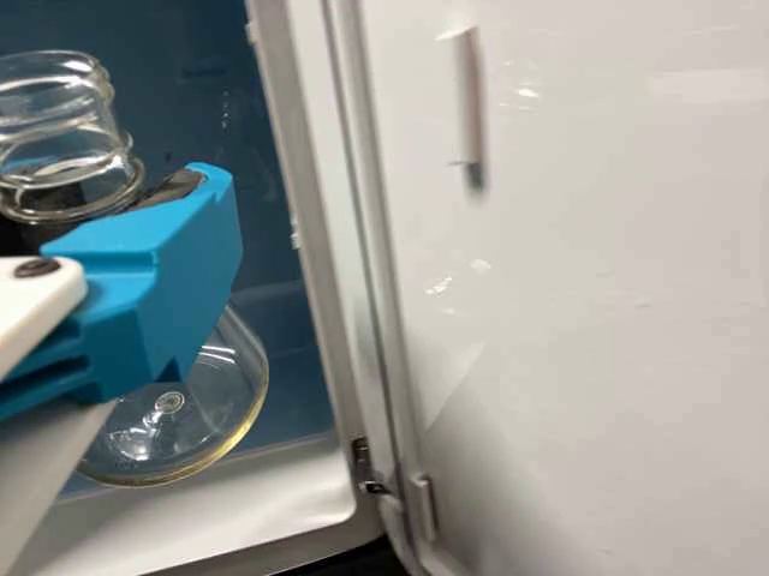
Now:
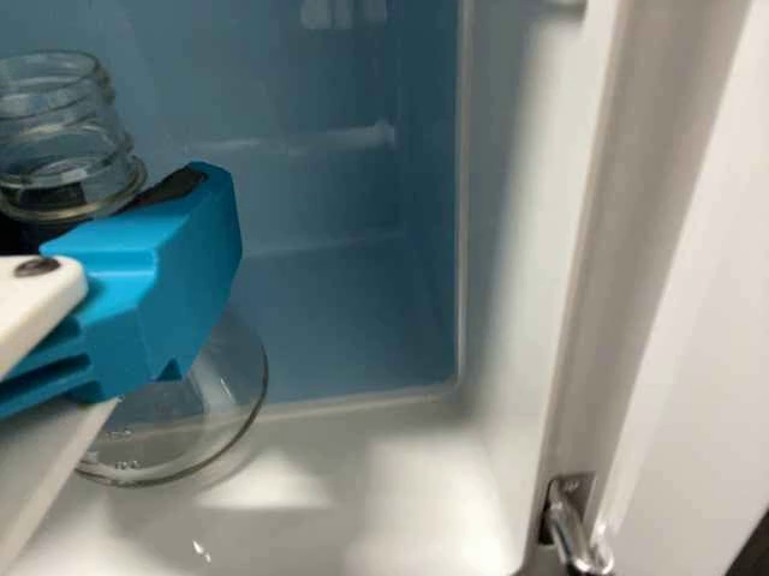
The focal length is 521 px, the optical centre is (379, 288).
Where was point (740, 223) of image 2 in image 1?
[350, 310]
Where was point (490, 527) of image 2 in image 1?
[344, 496]
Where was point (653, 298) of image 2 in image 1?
[349, 341]
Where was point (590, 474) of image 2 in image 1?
[364, 436]
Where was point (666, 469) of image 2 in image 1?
[372, 414]
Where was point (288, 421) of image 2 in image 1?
[231, 464]
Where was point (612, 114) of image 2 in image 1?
[313, 279]
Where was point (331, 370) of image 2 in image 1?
[260, 432]
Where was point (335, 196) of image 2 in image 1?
[265, 325]
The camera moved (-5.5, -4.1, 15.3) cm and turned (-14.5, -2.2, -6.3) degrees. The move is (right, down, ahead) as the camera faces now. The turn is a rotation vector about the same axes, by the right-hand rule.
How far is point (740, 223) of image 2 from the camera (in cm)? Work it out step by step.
In image 1: (350, 310)
Lens distortion: small
With the camera's turn undone = (350, 310) rotated by (14.5, 2.2, 6.3) degrees = (375, 174)
Disparity in x = 375 - 740 = -365 px
Pixels from centre = 375 - 379 = -4 px
Depth = (focal length * move right - pixels from centre * move ahead) / disparity = (521 * (-5.5) - (-4) * 15.3) / (-365) = (-2865.5 - (-61.2)) / (-365) = -2804.3 / (-365) = 7.7 cm
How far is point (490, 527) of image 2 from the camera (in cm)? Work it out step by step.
In image 1: (344, 496)
Lens distortion: small
With the camera's turn undone = (344, 496) rotated by (14.5, 2.2, 6.3) degrees = (352, 351)
Disparity in y = 351 - 527 = -176 px
Pixels from centre = 351 - 288 = 63 px
Depth = (focal length * move down - pixels from centre * move ahead) / disparity = (521 * (-4.1) - 63 * 15.3) / (-176) = (-2136.1 - 963.9) / (-176) = -3100 / (-176) = 17.6 cm
